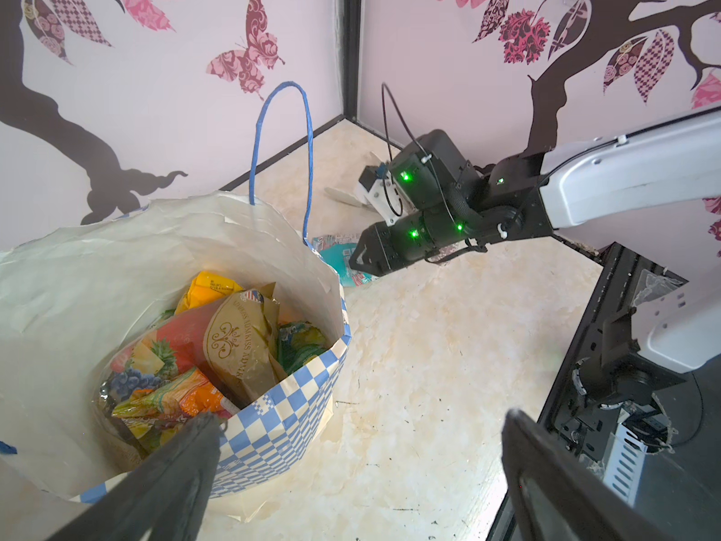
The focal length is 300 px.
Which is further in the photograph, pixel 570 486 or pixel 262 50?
pixel 262 50

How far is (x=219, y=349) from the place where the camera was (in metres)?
0.315

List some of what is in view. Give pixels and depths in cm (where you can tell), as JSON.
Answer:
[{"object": "paper bag", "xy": [289, 412], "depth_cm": 23.0}, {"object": "blue cord handles", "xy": [310, 149]}]

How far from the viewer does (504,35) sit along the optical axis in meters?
0.567

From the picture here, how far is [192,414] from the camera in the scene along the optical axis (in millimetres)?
264

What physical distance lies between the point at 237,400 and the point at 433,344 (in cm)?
32.3

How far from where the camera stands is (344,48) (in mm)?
776

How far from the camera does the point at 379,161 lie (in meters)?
0.738

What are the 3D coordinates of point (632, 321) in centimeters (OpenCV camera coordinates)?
(35.1, 6.1, 39.9)

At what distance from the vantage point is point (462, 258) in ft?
2.025

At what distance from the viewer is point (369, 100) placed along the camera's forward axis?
854 mm

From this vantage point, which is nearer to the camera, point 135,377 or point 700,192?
point 700,192

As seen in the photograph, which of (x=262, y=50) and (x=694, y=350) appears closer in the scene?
(x=694, y=350)

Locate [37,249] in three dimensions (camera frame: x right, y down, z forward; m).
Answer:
(-0.292, -0.018, 0.269)

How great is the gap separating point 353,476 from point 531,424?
0.393 m

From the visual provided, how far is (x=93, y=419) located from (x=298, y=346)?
221mm

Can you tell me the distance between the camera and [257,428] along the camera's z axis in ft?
0.717

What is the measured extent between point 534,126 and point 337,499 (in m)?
0.718
